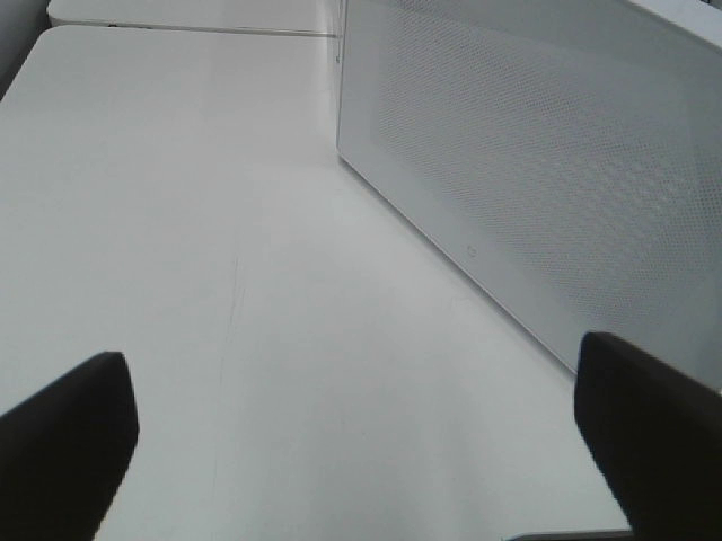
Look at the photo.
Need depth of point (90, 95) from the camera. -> Along the camera's viewing axis, point (90, 95) is 22.7 inches out.
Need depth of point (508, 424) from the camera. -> Along the camera's viewing axis, point (508, 424) is 14.9 inches out.
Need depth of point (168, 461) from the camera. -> Along the camera's viewing axis, point (168, 461) is 13.6 inches out.
